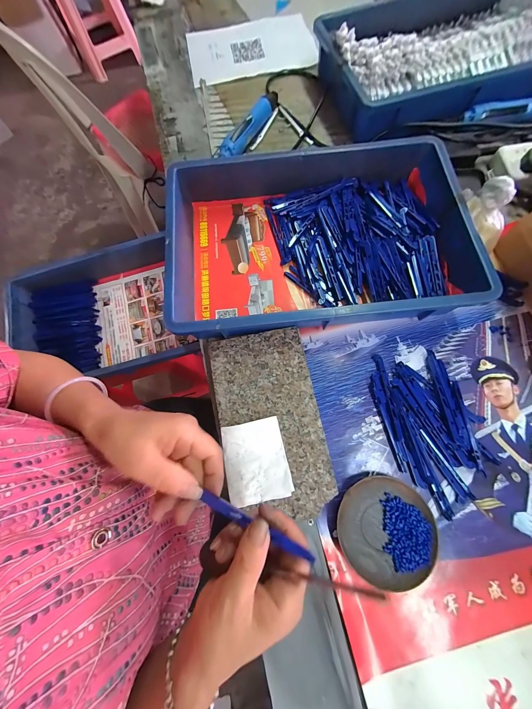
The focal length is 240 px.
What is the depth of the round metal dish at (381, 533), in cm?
29.0
